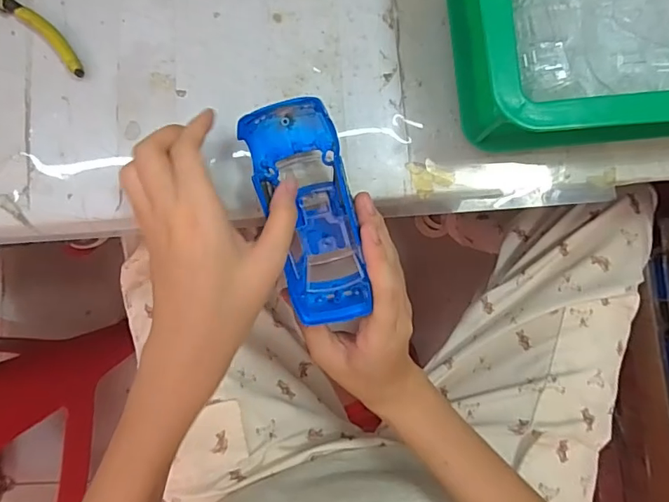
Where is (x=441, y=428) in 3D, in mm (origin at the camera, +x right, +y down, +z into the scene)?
(73, 122, 356)

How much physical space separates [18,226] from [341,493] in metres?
0.326

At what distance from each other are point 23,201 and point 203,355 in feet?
0.569

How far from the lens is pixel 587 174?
31.5 centimetres

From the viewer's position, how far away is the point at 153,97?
1.019 feet

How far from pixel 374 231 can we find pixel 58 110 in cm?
22.7

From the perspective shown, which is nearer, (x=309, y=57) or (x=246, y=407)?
(x=309, y=57)

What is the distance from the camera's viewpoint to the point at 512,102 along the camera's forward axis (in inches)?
9.03

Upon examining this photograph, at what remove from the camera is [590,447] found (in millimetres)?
501

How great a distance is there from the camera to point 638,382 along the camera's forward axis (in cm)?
60.1

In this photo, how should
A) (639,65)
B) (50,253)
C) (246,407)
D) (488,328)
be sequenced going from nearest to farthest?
1. (639,65)
2. (246,407)
3. (488,328)
4. (50,253)

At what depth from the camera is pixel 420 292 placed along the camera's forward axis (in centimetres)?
111.2

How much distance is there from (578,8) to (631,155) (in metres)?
0.098

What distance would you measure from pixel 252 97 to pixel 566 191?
212 mm

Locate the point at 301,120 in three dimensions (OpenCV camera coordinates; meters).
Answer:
(-0.020, -0.078, 0.279)

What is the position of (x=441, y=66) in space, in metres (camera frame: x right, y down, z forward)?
(0.069, -0.122, 0.311)

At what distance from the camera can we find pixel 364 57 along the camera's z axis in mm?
311

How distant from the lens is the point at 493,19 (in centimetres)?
23.1

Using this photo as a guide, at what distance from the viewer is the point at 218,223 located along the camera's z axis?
0.249 meters

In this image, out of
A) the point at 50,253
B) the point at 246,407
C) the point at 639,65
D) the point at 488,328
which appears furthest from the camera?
the point at 50,253

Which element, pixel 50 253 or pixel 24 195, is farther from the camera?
pixel 50 253

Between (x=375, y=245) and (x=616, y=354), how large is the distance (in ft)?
1.228
